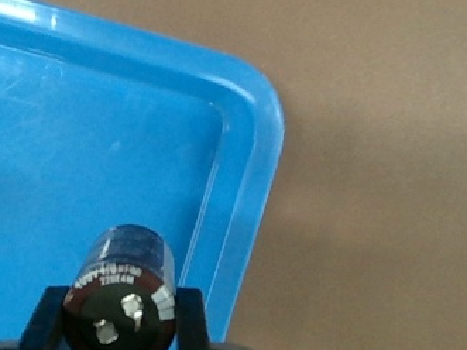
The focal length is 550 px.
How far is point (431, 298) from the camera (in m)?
0.31
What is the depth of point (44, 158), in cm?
28.8
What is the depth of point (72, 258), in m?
0.29
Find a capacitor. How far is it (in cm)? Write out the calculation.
Position in the image: (119, 315)
Edges: (64, 299), (174, 299)
Span in the image = 174 - 64 = 110 px
Physical span ~ 2.9 cm
Distance = focal length * physical span / span in the image = 550 * 2.9 / 110 = 14.5 cm
